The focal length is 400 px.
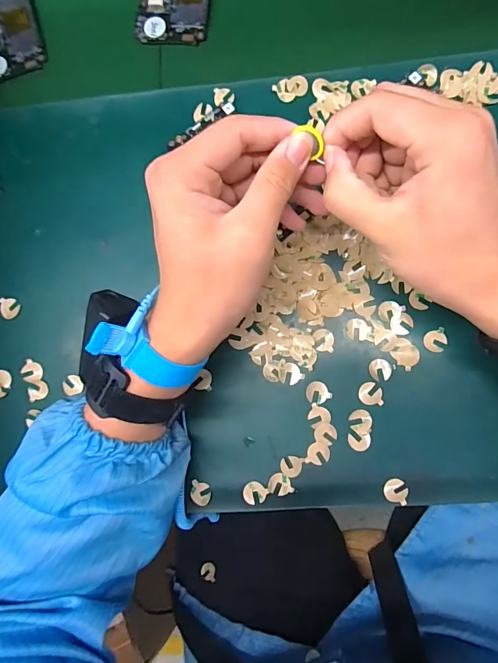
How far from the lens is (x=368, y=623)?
0.406 meters

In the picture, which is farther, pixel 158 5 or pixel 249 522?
pixel 249 522

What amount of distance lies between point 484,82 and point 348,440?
0.304 m

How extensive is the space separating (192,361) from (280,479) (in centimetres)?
13.0

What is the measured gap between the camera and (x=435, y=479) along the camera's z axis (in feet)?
0.950

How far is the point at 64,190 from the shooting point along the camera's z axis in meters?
0.364

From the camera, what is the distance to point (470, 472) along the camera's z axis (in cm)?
28.6

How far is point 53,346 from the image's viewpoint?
36.3cm

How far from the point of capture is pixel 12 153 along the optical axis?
36.9 centimetres

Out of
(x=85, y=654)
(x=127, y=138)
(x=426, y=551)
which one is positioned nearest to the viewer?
(x=85, y=654)

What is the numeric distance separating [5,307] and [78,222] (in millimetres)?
93

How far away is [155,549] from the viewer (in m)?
0.316

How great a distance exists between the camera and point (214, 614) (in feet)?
1.469

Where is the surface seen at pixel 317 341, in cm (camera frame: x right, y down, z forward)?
(5.7, 0.8, 31.4)

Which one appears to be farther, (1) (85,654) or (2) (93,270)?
(2) (93,270)

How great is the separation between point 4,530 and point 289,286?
0.820ft

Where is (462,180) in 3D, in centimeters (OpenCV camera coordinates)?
(10.2, -7.1, 17.7)

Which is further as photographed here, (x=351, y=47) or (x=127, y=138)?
(x=351, y=47)

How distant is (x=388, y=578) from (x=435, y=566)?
55 mm

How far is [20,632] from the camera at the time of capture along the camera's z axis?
0.872 ft

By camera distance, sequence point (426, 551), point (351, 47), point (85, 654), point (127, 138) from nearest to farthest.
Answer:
point (85, 654), point (127, 138), point (426, 551), point (351, 47)

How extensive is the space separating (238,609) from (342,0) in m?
0.786

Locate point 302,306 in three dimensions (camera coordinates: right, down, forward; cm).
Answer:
(4.6, -2.0, 31.8)
